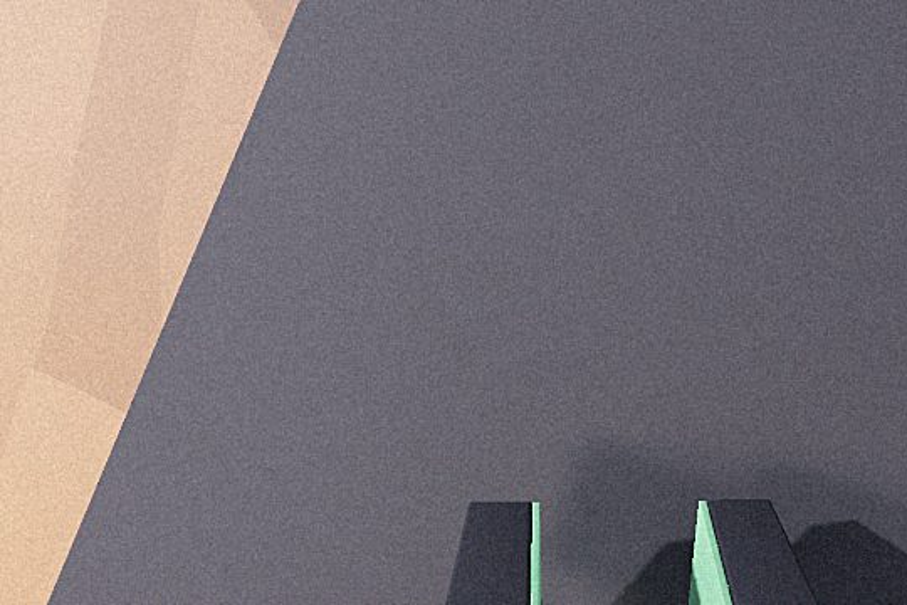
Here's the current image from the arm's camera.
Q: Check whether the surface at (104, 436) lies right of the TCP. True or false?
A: False
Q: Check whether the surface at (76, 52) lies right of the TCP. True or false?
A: False
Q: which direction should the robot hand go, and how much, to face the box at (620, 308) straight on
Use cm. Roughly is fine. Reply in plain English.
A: 0 centimetres to the right and 3 centimetres up.
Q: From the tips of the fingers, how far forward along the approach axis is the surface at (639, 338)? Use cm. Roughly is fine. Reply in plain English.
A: It's 2 centimetres.
